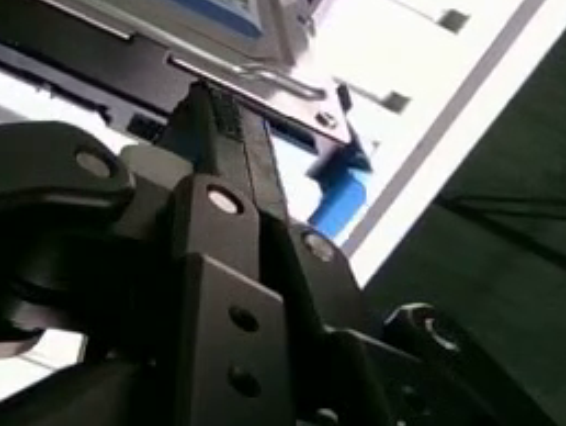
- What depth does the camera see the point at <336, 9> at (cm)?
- 34.3 centimeters.
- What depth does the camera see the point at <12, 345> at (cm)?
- 10.5 centimeters.
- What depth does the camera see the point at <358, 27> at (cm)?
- 34.9 centimeters.
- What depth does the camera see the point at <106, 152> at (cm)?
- 11.7 centimeters.
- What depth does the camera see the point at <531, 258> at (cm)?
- 144.1 centimeters.
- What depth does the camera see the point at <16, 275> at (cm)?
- 10.5 centimeters.
